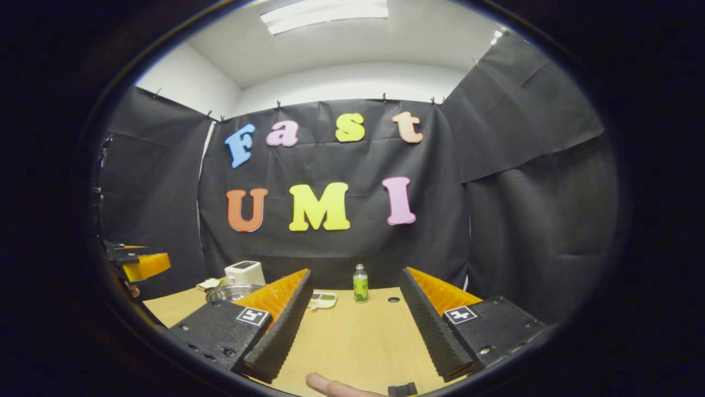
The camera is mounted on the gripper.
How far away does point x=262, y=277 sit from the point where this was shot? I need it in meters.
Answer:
~0.816 meters
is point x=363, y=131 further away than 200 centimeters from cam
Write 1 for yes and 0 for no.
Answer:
0
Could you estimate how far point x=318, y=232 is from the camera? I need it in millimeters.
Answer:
~1006 millimeters
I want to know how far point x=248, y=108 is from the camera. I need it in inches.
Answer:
~63.0 inches
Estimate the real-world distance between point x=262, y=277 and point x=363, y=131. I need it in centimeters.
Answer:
~121.3 centimeters
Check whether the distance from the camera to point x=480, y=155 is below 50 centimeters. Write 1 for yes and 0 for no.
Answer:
0
